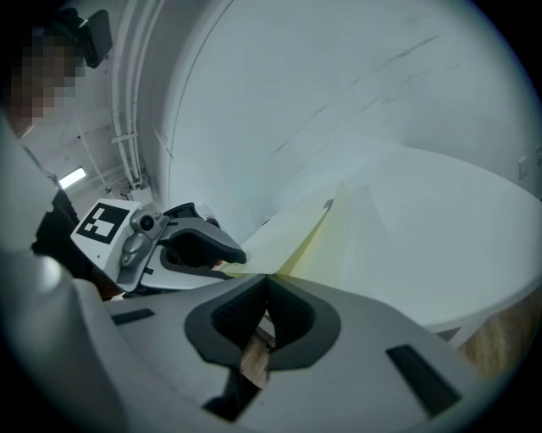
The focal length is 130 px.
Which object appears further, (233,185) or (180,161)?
(180,161)

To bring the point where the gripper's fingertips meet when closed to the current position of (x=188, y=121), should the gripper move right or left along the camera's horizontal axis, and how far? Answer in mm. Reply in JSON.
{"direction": "left", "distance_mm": 749}

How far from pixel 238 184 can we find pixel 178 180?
1.31 meters

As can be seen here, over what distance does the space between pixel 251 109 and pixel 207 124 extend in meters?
0.45

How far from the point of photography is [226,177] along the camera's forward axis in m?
0.99

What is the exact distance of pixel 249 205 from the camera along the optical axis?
1005 mm

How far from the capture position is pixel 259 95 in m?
0.54

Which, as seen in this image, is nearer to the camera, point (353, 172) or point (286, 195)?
point (353, 172)

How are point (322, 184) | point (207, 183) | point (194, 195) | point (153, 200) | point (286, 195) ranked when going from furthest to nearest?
point (153, 200), point (194, 195), point (207, 183), point (286, 195), point (322, 184)

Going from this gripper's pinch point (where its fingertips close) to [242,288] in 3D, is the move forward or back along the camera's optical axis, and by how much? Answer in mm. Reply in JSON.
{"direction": "back", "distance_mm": 25}

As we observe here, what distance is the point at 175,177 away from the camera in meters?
1.63

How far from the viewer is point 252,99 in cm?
57.0

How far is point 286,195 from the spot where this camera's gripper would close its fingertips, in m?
0.69

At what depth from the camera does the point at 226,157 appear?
88.8 cm

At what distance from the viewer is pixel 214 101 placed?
69.1 centimetres

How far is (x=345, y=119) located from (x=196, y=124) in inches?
43.96

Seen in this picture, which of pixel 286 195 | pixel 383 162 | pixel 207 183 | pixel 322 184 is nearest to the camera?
pixel 383 162

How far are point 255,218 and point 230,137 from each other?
636 mm

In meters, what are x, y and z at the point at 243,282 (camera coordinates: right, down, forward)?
(-0.020, 0.053, 0.092)

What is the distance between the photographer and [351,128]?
0.42 meters

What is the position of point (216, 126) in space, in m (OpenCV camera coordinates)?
(-0.390, -0.642, 0.795)

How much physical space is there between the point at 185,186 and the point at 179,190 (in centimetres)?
37.3

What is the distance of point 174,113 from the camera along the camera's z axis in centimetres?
97.3

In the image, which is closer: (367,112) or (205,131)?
(367,112)

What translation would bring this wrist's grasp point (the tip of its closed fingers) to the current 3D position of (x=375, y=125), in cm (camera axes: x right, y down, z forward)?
(43.0, -40.6, 25.6)

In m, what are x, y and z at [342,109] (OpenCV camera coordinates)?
(0.303, -0.433, 0.401)

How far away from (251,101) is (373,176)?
0.71m
